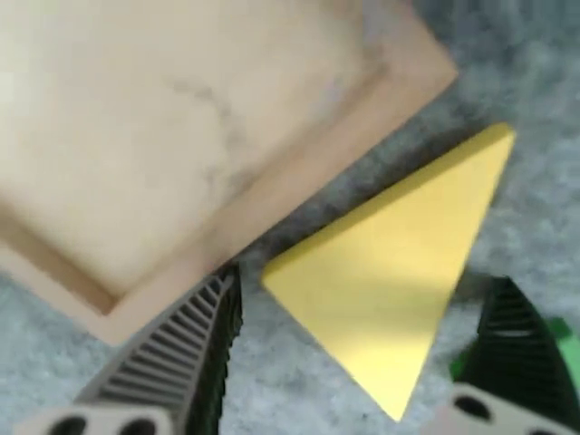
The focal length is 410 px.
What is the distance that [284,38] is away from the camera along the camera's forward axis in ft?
0.280

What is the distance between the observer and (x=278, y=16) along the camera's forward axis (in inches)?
3.29

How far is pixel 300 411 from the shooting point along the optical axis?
0.156m

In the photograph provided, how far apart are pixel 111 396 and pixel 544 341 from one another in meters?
0.093

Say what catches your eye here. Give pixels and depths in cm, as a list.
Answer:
- yellow triangle (390, 273): 11.0 cm

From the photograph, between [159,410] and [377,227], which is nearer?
[159,410]

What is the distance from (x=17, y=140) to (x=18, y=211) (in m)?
0.022

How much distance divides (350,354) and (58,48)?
0.109m

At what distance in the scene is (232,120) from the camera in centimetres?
9.5

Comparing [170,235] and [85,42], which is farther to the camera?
[170,235]

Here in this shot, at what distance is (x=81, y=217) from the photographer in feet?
0.368

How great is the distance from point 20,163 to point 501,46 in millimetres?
118

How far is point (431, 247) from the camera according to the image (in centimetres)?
10.5

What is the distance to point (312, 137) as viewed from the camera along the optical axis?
96 mm

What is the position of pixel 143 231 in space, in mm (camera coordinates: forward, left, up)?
(113, 41, -1)

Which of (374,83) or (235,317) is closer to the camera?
(374,83)

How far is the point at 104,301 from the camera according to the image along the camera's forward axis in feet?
0.409

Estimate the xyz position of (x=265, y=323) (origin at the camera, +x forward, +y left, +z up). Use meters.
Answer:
(0.135, 0.008, -0.032)
